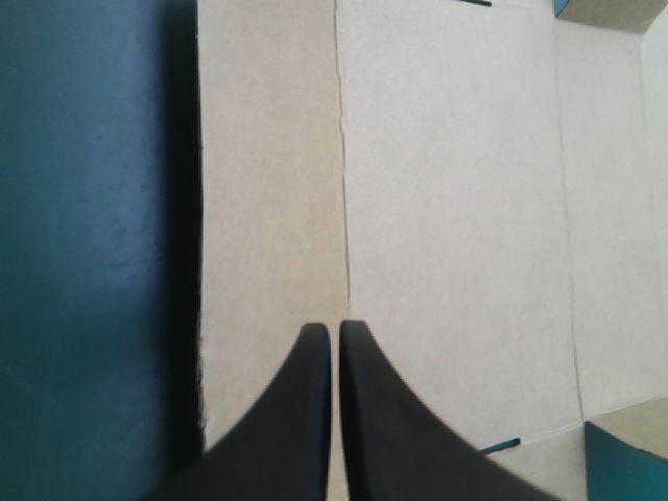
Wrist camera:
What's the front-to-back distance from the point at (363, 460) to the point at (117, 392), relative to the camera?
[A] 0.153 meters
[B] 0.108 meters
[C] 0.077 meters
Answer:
[A]
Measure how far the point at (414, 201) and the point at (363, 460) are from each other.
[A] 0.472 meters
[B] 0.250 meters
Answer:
[B]
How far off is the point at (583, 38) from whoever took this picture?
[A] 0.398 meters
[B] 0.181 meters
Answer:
[A]
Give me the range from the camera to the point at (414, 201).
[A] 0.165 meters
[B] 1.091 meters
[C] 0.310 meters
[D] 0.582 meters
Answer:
[C]
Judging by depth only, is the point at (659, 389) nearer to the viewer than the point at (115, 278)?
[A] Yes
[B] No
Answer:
[B]
